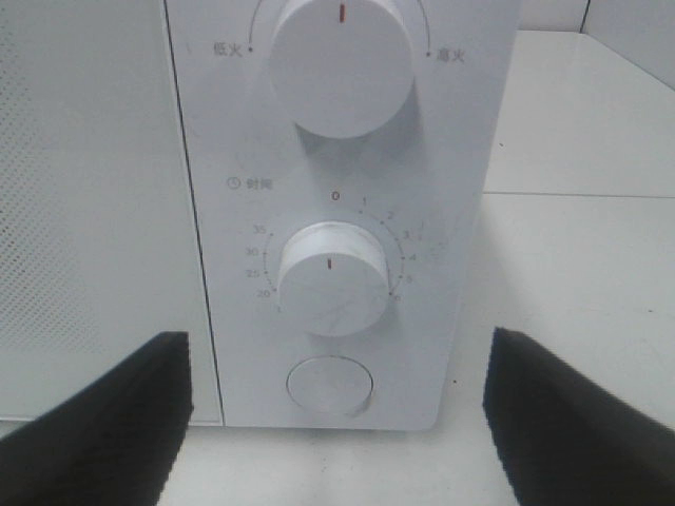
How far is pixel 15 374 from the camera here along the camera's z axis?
0.23m

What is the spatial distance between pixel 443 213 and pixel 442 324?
51mm

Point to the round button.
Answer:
(328, 384)

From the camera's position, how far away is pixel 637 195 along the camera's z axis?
0.48 metres

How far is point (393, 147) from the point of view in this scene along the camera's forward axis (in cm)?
16.4

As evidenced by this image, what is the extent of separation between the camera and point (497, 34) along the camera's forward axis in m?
0.15

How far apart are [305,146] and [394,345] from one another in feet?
0.30

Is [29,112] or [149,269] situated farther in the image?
[149,269]

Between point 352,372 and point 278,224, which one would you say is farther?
point 352,372

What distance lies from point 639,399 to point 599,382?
20 mm

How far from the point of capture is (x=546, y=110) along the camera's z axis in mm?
648

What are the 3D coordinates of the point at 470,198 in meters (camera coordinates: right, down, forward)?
(0.044, -0.011, 0.175)

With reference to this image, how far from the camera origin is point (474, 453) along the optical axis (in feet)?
0.83

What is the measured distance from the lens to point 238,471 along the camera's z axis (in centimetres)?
24.2

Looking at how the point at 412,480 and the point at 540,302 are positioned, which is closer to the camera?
the point at 412,480

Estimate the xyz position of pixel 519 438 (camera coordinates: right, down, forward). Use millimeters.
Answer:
(35, 40, 103)

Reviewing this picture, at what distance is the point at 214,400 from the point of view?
0.764ft

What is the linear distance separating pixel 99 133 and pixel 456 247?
0.12 metres
